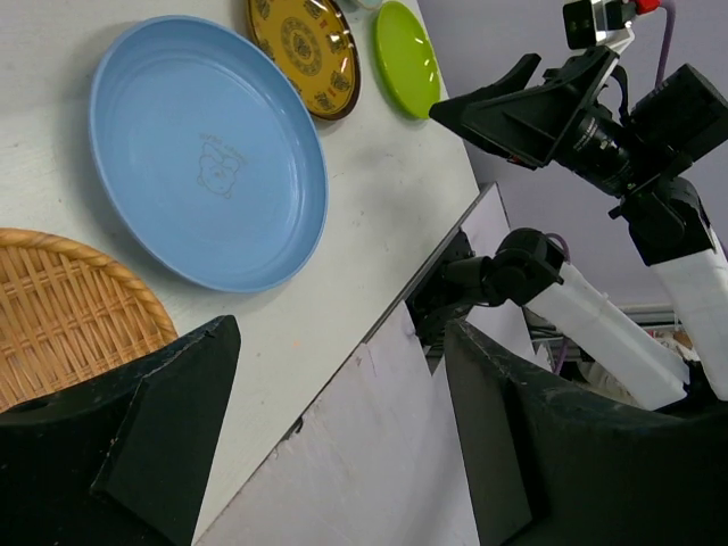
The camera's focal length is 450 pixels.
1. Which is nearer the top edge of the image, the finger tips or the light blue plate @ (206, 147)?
The light blue plate @ (206, 147) is closer to the top edge than the finger tips.
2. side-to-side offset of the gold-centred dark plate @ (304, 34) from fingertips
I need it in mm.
Just about 48 millimeters left.
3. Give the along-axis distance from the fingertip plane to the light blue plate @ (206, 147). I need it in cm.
21 centimeters along the approach axis.
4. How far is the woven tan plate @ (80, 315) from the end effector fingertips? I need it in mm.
173 millimeters.
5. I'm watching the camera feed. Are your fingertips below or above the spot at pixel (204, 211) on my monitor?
The fingertips appear below the spot at pixel (204, 211) in the image.
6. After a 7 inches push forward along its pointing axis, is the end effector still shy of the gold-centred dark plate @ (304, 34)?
yes
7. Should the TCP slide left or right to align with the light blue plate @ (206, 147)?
Should be left.
